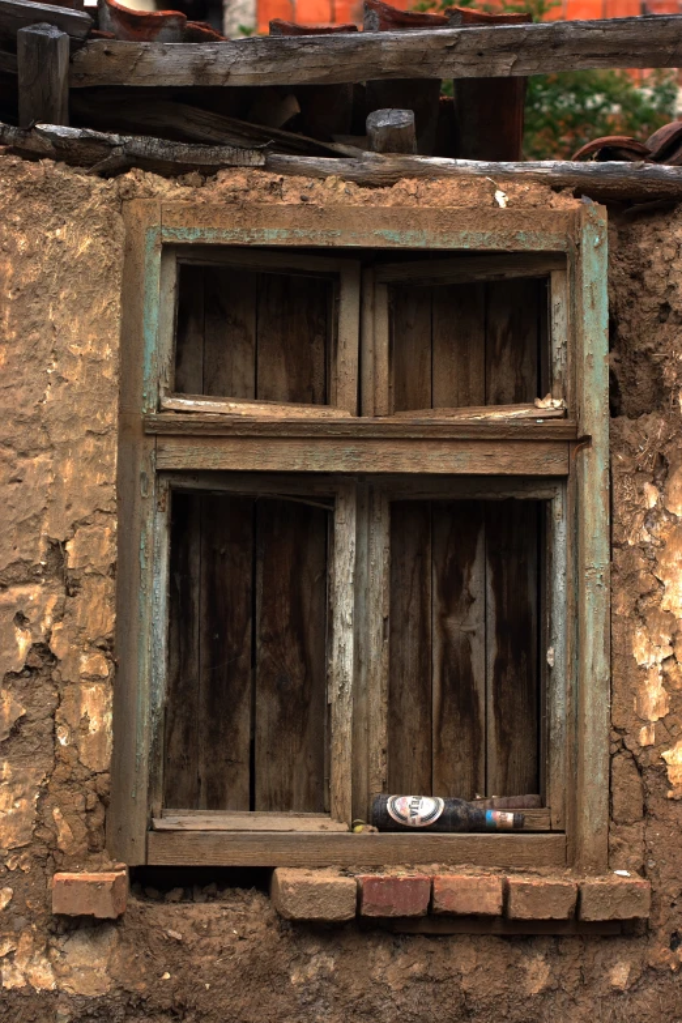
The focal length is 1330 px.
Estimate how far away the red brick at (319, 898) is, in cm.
355.9
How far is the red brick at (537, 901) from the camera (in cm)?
357.4
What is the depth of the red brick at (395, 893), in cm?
356.6
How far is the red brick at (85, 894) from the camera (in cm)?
348.0
